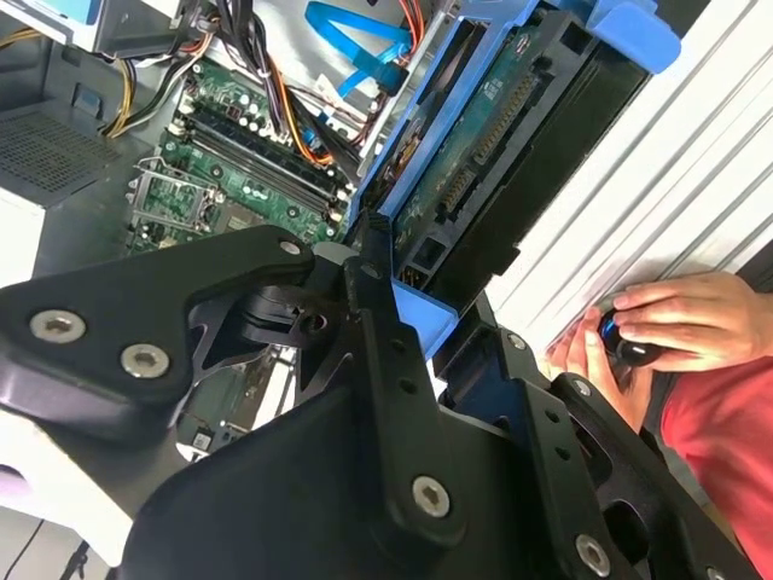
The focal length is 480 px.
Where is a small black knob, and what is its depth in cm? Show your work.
Position in the image: (634, 353)
Endpoints: (600, 323), (649, 363)
Apparent size = √((649 - 600)² + (363 - 323)²) = 63 px
True size ≈ 6.1 cm
Distance = focal length × true size / apparent size = 480 × 6.1 / 63 = 46.5 cm
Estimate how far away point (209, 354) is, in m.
0.099
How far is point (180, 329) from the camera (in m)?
0.073
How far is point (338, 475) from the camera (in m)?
0.069
